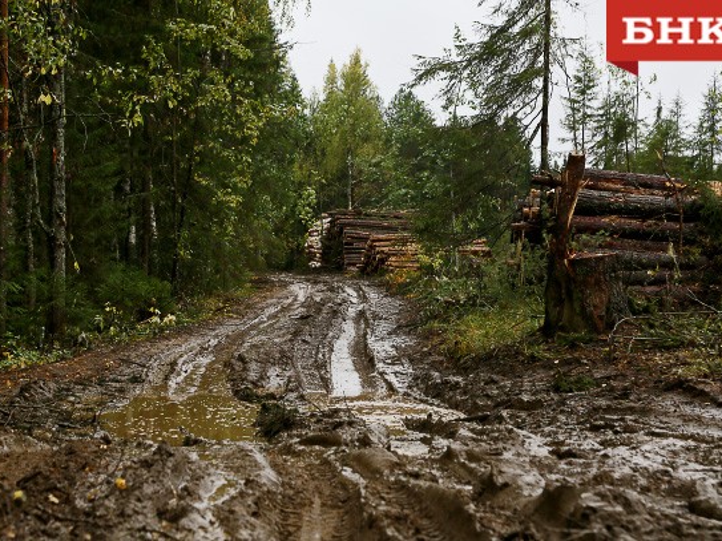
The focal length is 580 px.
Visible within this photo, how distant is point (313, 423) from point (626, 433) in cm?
243

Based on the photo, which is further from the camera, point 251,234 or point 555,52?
point 251,234

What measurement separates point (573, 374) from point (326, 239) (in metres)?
29.7

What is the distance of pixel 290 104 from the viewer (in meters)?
15.4

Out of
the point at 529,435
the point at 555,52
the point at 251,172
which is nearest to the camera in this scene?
the point at 529,435

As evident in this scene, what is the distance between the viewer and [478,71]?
1481 centimetres

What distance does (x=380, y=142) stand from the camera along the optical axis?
42.2m

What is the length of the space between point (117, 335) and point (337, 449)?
855 centimetres

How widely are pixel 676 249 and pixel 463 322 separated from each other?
13.2 feet

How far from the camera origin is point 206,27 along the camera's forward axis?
11.2m

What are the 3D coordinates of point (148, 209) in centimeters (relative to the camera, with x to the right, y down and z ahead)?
(-553, -159, 1481)

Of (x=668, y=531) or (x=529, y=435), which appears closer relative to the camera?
(x=668, y=531)

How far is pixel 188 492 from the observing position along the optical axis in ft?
9.72

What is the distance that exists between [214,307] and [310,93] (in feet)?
134

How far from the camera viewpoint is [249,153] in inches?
695

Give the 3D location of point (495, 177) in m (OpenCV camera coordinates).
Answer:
(3.27, -2.27, 14.15)

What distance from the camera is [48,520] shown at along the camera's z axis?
2477 millimetres

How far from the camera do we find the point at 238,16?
1365 cm

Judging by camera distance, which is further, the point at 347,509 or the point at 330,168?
the point at 330,168

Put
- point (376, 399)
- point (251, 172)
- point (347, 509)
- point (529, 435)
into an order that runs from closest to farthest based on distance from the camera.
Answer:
point (347, 509) < point (529, 435) < point (376, 399) < point (251, 172)

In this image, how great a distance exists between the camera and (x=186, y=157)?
602 inches

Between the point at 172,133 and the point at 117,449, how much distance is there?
12287 mm

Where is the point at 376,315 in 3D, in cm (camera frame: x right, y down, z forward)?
(40, 114, 1453)
